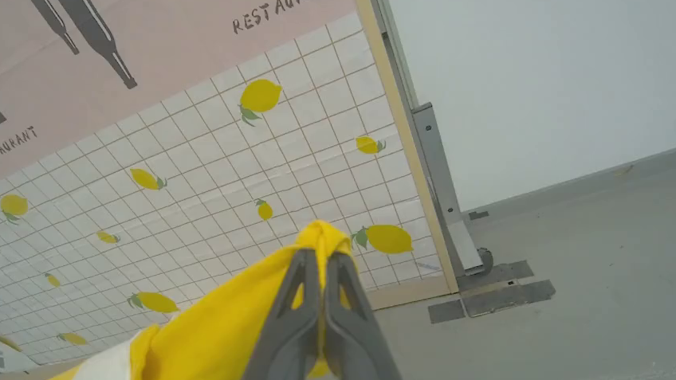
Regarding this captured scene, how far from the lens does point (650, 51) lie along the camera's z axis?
780 millimetres

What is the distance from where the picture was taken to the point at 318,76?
0.626 meters

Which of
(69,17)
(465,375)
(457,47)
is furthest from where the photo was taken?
(457,47)

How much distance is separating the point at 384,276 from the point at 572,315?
35.2 centimetres

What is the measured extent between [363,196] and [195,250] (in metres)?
0.383

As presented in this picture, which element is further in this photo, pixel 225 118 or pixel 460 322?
pixel 460 322

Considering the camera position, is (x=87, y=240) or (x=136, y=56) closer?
(x=136, y=56)

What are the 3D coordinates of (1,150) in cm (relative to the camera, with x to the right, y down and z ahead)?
(-63.6, -7.8, 69.8)

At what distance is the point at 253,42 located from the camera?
1.976 feet

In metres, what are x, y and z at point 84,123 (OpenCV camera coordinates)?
(-0.445, -0.119, 0.670)

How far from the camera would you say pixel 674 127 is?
0.859 m

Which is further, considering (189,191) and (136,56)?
(189,191)

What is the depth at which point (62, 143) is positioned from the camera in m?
0.692

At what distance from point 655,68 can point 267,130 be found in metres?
0.747

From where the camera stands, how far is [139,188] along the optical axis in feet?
2.433

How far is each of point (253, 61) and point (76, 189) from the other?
450mm

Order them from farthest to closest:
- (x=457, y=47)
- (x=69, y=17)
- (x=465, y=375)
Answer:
1. (x=457, y=47)
2. (x=465, y=375)
3. (x=69, y=17)

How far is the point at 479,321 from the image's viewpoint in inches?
31.35

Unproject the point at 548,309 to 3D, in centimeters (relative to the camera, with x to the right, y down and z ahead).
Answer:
(40.3, 23.0, 76.2)

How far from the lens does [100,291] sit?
907 millimetres

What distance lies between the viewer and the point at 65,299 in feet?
3.041

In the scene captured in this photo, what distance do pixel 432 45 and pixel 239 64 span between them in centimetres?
37.8

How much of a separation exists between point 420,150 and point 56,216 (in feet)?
2.560
